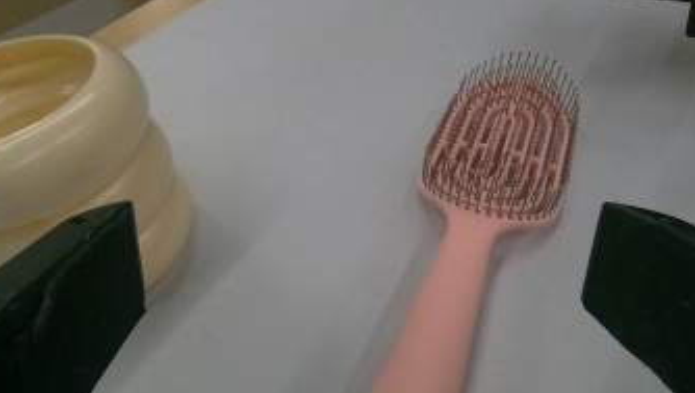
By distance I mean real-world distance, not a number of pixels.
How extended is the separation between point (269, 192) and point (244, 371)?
0.105 m

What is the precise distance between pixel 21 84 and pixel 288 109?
15.9 cm

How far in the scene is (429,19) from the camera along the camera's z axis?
15.13 inches

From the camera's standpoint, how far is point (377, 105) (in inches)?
12.20

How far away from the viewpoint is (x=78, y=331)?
6.7 centimetres

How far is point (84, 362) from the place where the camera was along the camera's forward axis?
0.225 feet

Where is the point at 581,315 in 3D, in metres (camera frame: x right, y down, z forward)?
(0.100, 0.051, 0.200)

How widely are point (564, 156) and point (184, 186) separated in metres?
0.201

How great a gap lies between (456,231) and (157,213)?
135 mm

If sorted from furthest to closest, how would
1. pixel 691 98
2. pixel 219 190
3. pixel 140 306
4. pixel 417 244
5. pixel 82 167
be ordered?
pixel 691 98, pixel 219 190, pixel 417 244, pixel 82 167, pixel 140 306

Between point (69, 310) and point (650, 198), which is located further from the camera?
point (650, 198)

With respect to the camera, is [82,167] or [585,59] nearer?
[82,167]

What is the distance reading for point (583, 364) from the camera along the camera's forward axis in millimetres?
185

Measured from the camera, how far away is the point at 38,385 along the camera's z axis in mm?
58

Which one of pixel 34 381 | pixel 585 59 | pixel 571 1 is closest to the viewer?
pixel 34 381

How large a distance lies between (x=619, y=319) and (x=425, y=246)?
0.458ft

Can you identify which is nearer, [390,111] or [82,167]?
[82,167]

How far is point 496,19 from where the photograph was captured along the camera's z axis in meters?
0.375

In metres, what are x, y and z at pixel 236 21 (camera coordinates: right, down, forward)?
(-0.102, -0.159, 0.408)

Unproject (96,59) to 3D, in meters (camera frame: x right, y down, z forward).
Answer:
(-0.101, -0.056, 0.176)

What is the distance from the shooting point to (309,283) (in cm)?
21.5

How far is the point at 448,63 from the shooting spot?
1.113 ft

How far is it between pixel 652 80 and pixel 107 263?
0.346m
